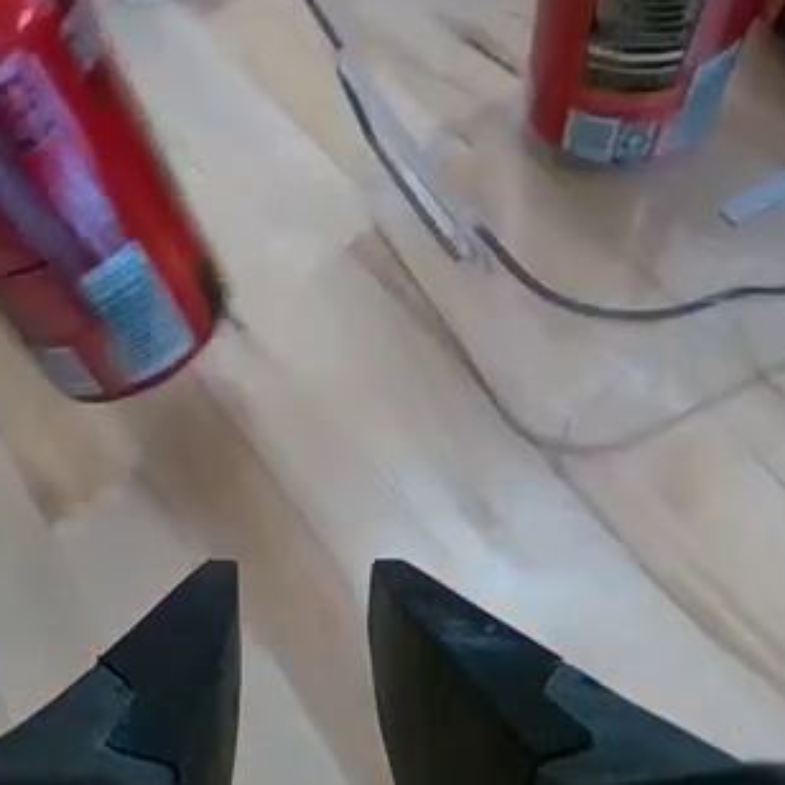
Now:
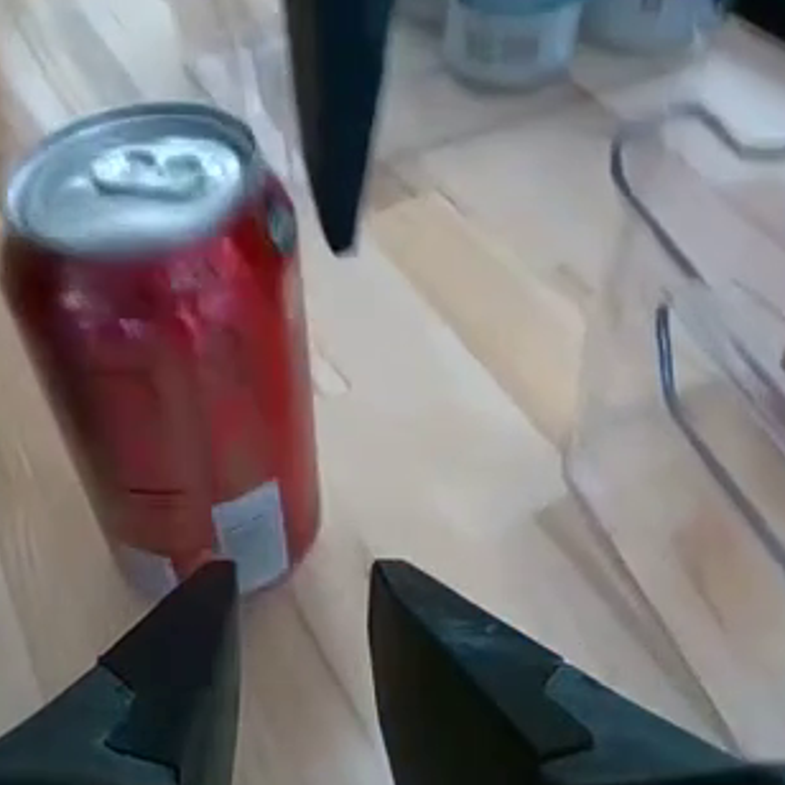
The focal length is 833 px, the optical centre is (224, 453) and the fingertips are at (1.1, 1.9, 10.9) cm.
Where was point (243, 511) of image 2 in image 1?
[114, 278]
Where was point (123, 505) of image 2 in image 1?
[4, 291]
